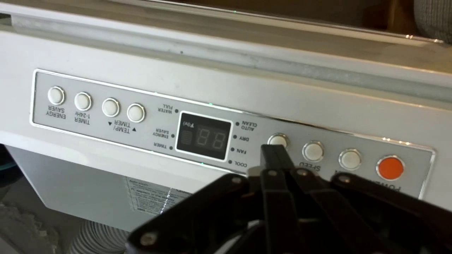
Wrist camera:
**Does the width of the orange power button at x=390, y=168 exceed 3 centimeters? Return a boolean.**
false

**would the speed button at x=313, y=151 be more than 4 centimeters across
Return a boolean.**
false

**distance camera the display
Use a full sentence.**
The distance from the camera to the display is 20.2 centimeters.

**What depth would a depth sensor at the camera report for the orange power button at x=390, y=168? Use a full sentence.**
In camera coordinates, the orange power button at x=390, y=168 has a depth of 18.1 centimeters.

